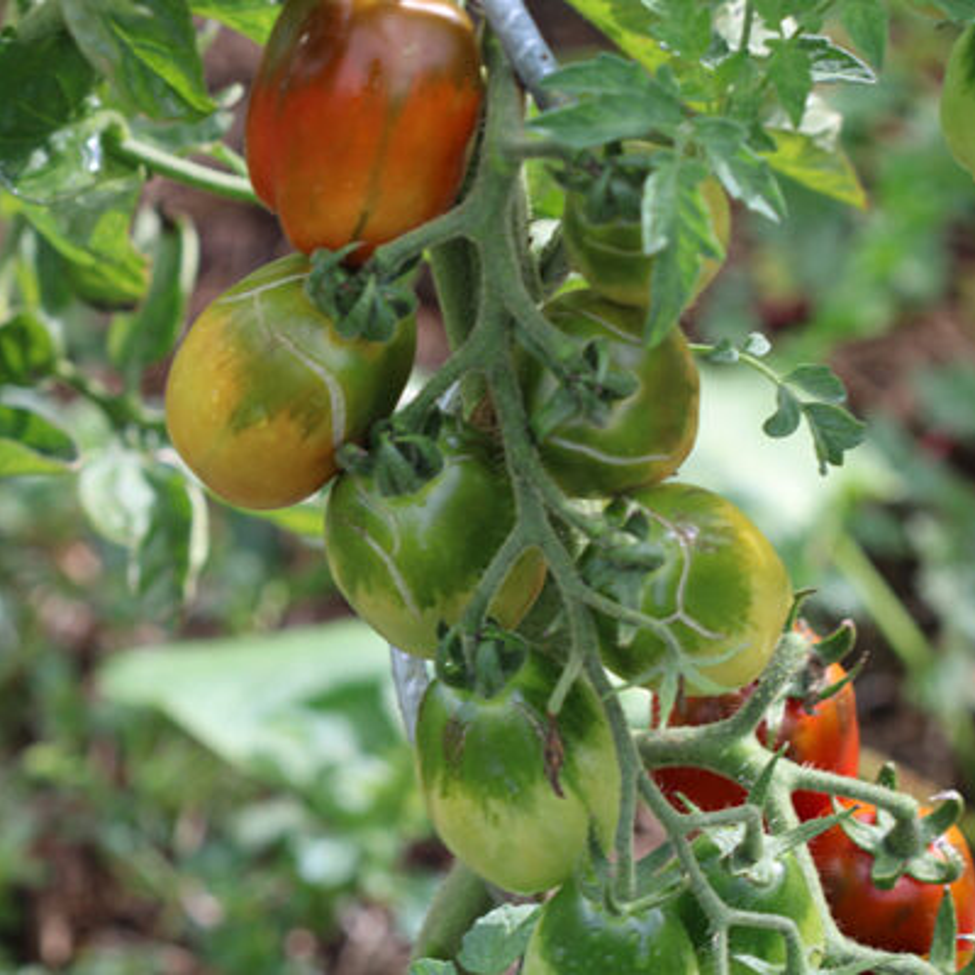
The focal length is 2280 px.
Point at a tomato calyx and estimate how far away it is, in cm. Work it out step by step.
Position in the image: (910, 844)
Endpoints: (849, 839), (954, 849)
Size in pixels = √((954 - 849)² + (849 - 839)²) = 105 px
Physical size ≈ 1.6 cm
Distance from the camera = focal length · physical size / size in pixels = 2280 · 1.6 / 105 = 34.7 cm
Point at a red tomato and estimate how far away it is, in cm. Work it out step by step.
Position in the image: (795, 732)
Endpoints: (652, 773), (856, 730)
Size in pixels = √((856 - 652)² + (773 - 730)²) = 208 px
Physical size ≈ 3.7 cm
Distance from the camera = focal length · physical size / size in pixels = 2280 · 3.7 / 208 = 40.6 cm
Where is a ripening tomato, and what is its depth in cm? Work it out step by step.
Position in the image: (276, 388)
Endpoints: (188, 466), (410, 320)
Size in pixels = √((410 - 188)² + (466 - 320)²) = 266 px
Physical size ≈ 4.0 cm
Distance from the camera = focal length · physical size / size in pixels = 2280 · 4.0 / 266 = 34.3 cm
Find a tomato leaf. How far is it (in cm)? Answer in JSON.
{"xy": [28, 113], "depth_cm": 38.5}
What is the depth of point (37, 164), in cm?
38.3
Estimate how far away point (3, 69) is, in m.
0.38
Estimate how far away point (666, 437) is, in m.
0.34
